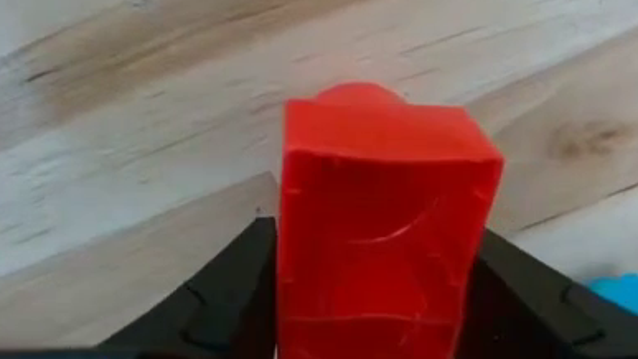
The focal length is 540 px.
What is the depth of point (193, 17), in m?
0.10
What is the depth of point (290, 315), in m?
0.08
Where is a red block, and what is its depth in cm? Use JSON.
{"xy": [391, 162], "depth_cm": 7.5}
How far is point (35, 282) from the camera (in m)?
0.12
